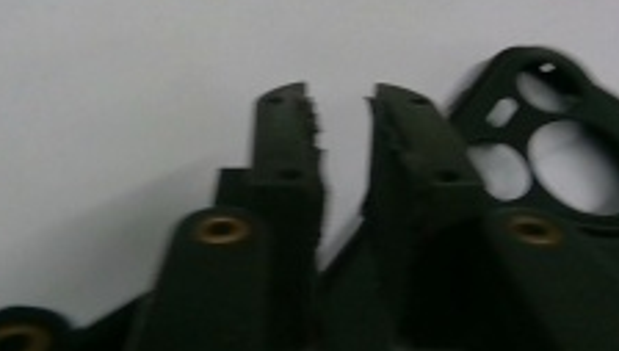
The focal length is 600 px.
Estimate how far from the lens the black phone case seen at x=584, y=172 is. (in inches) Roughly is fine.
6 inches

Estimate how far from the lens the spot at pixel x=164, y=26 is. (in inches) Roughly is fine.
7 inches

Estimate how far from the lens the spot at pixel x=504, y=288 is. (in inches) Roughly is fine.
3 inches

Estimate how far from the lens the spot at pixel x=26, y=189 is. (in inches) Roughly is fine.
6 inches

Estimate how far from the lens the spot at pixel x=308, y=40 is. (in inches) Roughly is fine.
7 inches

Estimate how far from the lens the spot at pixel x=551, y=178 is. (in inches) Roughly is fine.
6 inches

